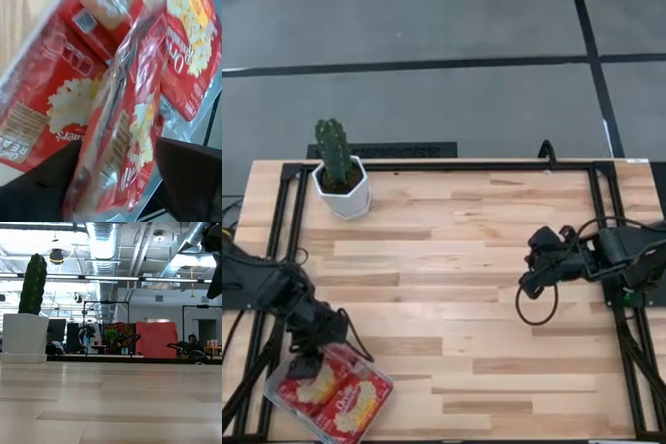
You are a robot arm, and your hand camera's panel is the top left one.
please estimate depth for the popcorn bag at [116, 142]
Use a full sentence.

In camera coordinates, the popcorn bag at [116, 142] has a depth of 10.0 cm.

From the camera's point of view, which is nearer: pixel [150, 83] or pixel [56, 159]? Use a full sentence.

Weighing pixel [150, 83] against pixel [56, 159] for camera distance, the nearer is pixel [56, 159].

Depth to pixel [1, 19], please. Use a full sentence.

The distance between the lens and pixel [1, 19] is 15.2 cm.

Tell me the distance between the camera and pixel [70, 172]. Use a full sentence.

The z-distance from the camera to pixel [70, 172] is 8.0 cm.

Depth reading at pixel [86, 156]? Use a full sentence.

Along the camera's viewing axis, pixel [86, 156] is 9.0 cm out.

How long would a straight line from pixel [70, 172] to the popcorn bag at [116, 142] be? Use a full sentence.

A string stretched from pixel [70, 172] to the popcorn bag at [116, 142] would measure 2.9 cm.

Depth to pixel [174, 191], please. Use a full sentence.

Pixel [174, 191] sits 8.2 cm from the camera.

How much distance separates the camera from pixel [118, 127]? Use a full sentence.

Pixel [118, 127] is at a depth of 10.0 cm.

